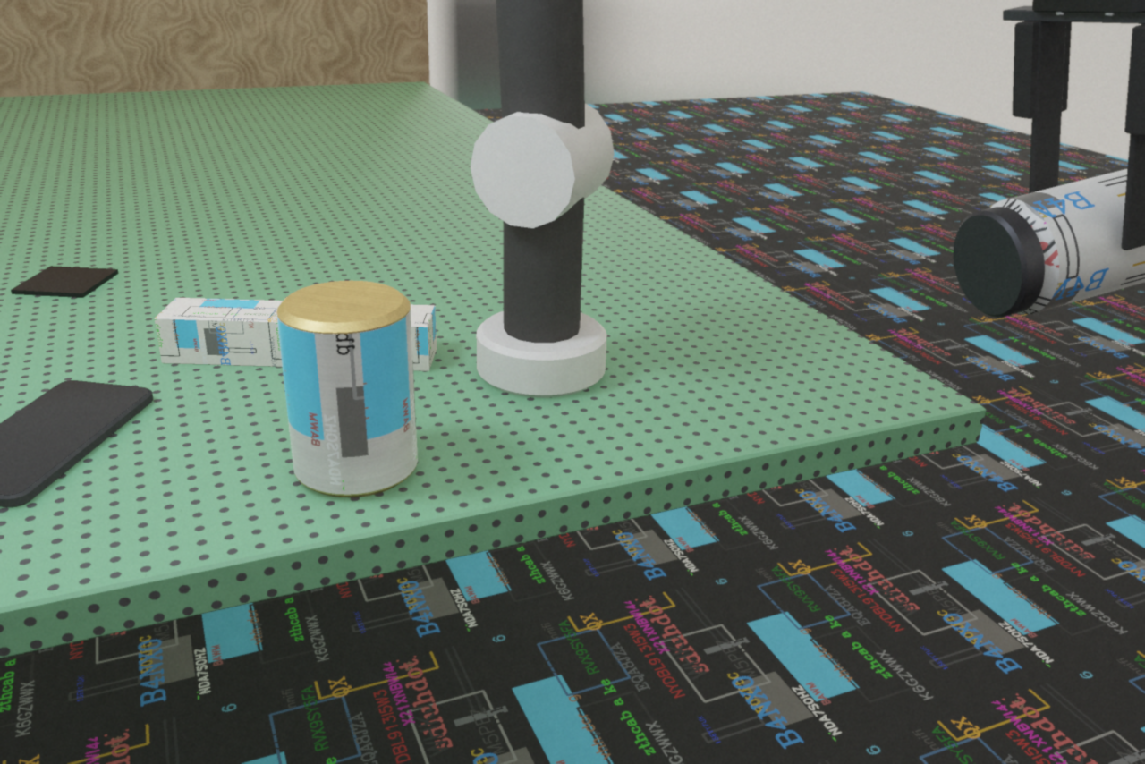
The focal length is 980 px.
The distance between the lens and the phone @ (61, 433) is 61.3 cm.
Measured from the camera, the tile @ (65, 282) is 86.3 cm away.
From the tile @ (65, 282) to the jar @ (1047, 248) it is 77.8 cm.
